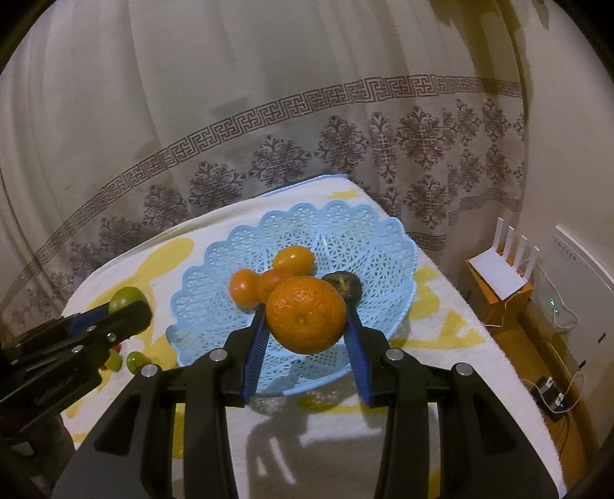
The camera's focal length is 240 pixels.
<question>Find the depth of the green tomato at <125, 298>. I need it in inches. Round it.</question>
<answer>Roughly 5 in from the viewpoint.</answer>
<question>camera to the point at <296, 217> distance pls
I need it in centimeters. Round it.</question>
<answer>Roughly 27 cm.</answer>
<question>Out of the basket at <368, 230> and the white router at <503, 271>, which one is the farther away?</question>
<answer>The white router is the farther one.</answer>
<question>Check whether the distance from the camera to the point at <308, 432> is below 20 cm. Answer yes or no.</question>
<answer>yes</answer>
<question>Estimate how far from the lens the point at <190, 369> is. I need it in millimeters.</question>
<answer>I'd estimate 68 mm.</answer>
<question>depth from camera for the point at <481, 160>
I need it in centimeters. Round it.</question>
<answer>57 cm, roughly.</answer>
